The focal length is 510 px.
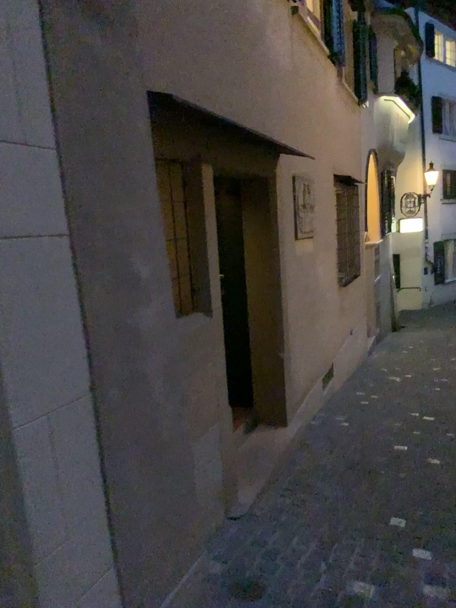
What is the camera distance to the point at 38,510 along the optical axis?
112 cm

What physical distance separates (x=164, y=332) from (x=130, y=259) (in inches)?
11.0

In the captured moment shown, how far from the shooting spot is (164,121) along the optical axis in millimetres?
2428

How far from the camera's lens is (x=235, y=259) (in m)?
4.34

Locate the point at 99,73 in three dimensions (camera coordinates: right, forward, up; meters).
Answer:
(-0.35, 1.38, 0.61)

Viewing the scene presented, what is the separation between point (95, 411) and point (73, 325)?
9.3 inches

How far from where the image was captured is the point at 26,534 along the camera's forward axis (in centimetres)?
110

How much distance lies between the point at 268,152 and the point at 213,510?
2.57m

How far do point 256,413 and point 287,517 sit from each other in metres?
1.39

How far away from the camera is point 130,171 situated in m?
1.50

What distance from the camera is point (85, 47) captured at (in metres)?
1.33

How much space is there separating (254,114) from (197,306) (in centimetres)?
167

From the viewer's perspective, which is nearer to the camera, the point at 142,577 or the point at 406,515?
the point at 142,577

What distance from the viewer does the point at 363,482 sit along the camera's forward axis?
3.56 m

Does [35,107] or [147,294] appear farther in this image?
[147,294]

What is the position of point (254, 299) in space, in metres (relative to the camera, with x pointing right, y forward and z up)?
(0.23, 4.25, -0.02)

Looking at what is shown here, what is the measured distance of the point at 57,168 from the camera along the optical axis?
1217 mm

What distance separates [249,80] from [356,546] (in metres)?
3.08

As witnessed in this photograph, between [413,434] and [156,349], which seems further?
[413,434]

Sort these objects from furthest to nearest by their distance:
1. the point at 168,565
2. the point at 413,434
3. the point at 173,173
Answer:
1. the point at 413,434
2. the point at 173,173
3. the point at 168,565

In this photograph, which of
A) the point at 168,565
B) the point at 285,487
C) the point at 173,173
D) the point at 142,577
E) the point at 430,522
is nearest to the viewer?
the point at 142,577

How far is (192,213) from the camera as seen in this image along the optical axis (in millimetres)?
2822

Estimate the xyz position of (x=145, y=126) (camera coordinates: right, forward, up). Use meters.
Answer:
(-0.26, 1.60, 0.54)
